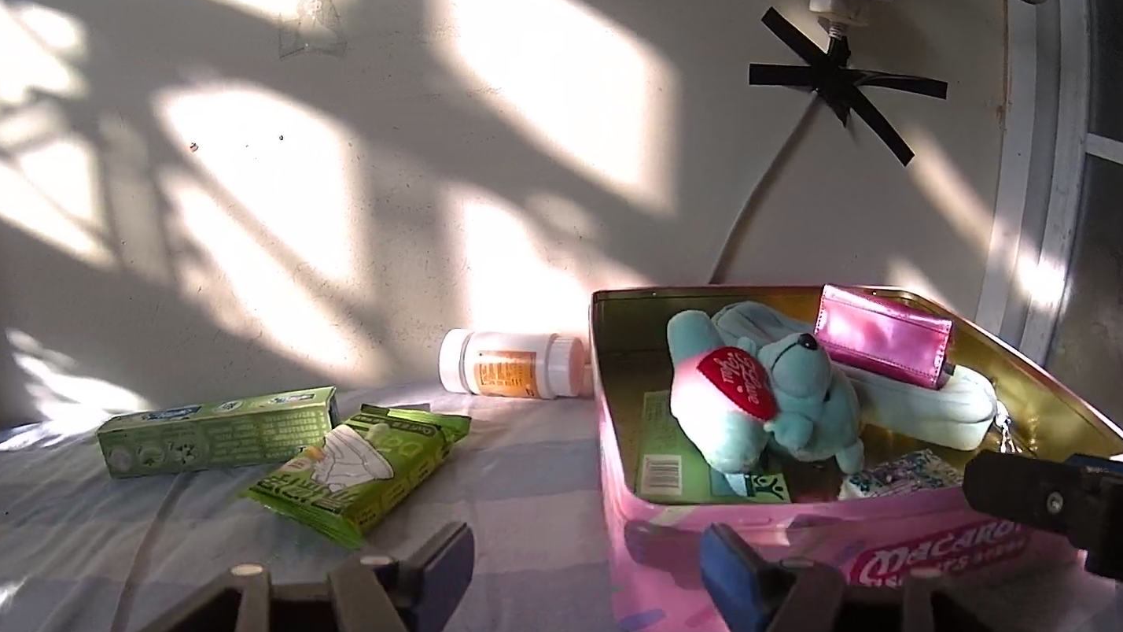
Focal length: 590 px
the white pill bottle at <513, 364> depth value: 42.8 centimetres.
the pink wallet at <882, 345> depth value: 36.5 centimetres.
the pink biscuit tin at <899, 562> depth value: 22.2 centimetres.
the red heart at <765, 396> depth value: 28.2 centimetres.
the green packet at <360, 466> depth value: 31.9 centimetres.
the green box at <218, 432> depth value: 35.0 centimetres.
